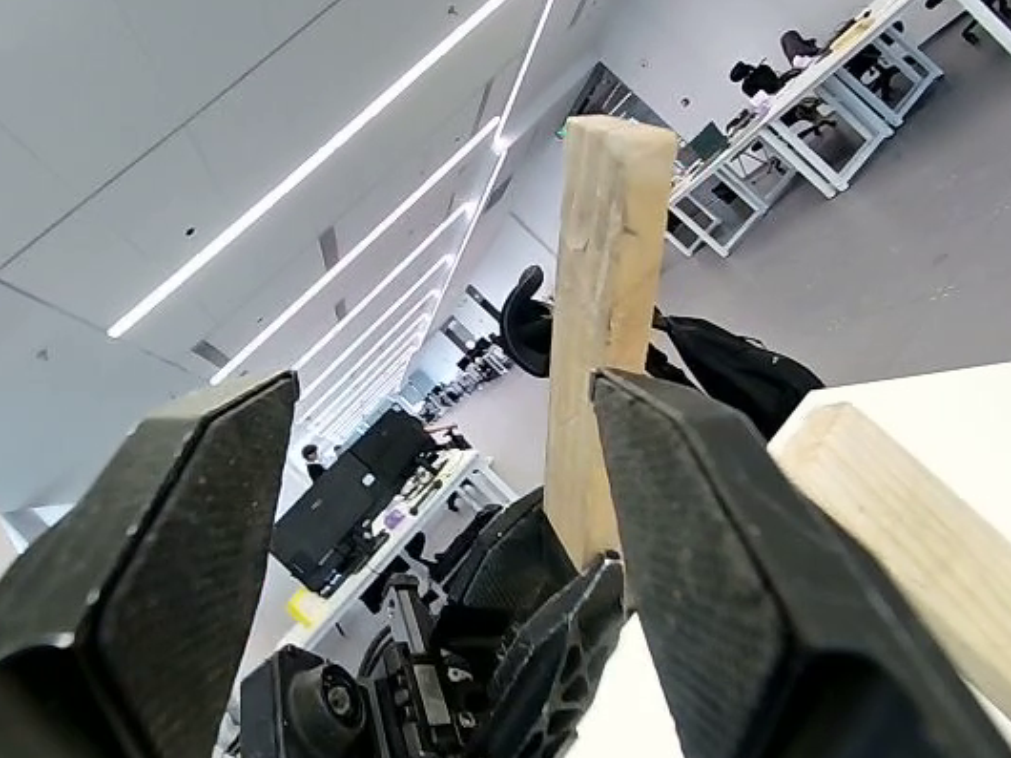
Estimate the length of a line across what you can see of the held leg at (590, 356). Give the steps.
Actual size ≈ 9.9 cm
Edge pixels: (564, 548), (624, 121)
Size in the image = √((624 - 564)² + (548 - 121)²) = 431 px
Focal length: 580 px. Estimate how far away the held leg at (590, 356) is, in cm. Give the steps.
Distance from the camera = focal length · actual size / size in the image = 580 · 9.9 / 431 = 13.3 cm
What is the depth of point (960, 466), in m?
0.454
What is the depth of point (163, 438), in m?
0.071
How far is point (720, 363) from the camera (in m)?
0.919
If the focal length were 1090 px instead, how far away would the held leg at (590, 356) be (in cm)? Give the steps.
Distance from the camera = focal length · actual size / size in the image = 1090 · 9.9 / 431 = 25.0 cm
